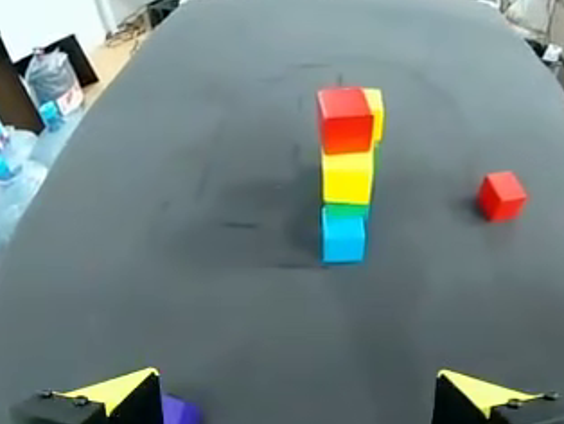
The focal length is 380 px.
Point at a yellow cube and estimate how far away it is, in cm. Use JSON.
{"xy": [347, 175], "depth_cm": 22.8}
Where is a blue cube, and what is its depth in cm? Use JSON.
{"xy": [343, 230], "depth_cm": 27.0}
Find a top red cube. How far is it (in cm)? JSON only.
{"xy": [343, 112], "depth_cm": 21.0}
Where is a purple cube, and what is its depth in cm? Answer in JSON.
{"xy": [180, 417], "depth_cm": 19.9}
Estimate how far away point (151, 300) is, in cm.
27.9
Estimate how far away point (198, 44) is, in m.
0.54
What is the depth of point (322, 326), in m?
0.26
